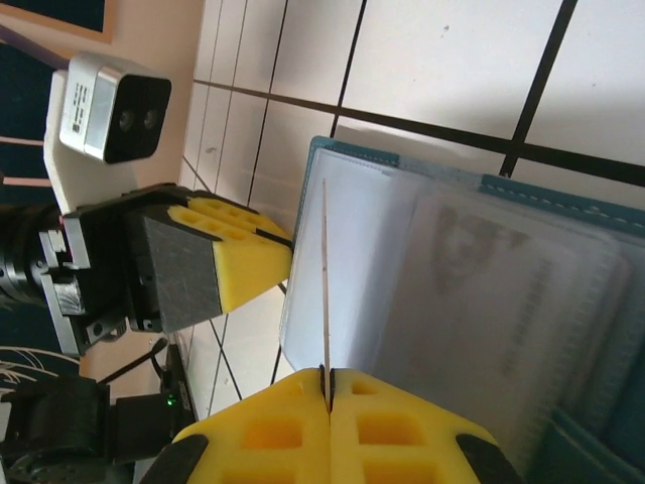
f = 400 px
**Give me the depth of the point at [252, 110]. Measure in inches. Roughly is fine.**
12 in.

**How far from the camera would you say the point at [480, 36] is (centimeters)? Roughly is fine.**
12 cm.

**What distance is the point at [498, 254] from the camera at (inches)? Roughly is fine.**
4 in.

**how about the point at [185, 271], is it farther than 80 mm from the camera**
Yes.

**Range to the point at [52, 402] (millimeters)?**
353 mm.

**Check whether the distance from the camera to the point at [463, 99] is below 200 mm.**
Yes.

